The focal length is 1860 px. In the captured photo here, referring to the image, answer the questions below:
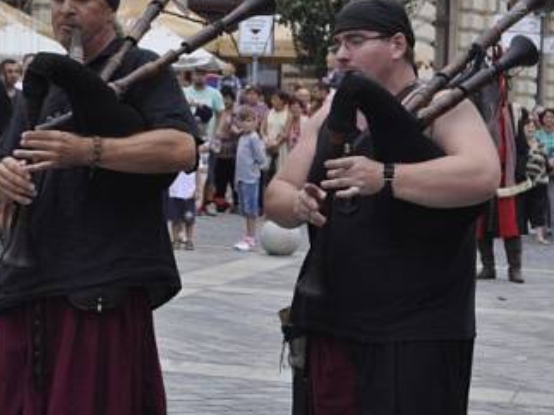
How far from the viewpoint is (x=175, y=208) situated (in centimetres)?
1902

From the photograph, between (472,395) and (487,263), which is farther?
(487,263)

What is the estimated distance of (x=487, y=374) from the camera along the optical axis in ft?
36.6

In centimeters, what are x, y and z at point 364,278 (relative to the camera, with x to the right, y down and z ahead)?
(24, 20, 511)

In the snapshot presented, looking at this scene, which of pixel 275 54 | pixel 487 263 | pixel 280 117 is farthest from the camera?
pixel 275 54

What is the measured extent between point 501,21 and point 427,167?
520 millimetres

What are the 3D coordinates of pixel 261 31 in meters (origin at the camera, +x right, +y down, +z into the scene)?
(-0.20, -2.32, 24.49)

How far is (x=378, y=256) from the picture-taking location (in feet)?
16.8

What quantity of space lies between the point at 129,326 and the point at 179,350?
5.85 meters

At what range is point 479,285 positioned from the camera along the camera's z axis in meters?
17.4

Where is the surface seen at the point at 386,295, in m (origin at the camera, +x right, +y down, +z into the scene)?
(0.30, 0.24, 5.09)

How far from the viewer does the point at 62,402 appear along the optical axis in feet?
17.6

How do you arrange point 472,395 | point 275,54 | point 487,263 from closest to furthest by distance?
point 472,395 → point 487,263 → point 275,54

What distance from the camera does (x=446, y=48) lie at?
3847cm

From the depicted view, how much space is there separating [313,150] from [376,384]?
717 millimetres

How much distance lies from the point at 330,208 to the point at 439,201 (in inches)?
14.1

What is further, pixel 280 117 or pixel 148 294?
pixel 280 117

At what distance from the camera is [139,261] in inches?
216

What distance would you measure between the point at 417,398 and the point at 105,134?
3.89 ft

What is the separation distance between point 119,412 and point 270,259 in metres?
13.3

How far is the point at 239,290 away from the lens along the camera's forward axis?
15391mm

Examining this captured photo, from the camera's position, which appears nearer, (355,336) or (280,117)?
(355,336)

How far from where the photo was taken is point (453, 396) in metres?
5.16
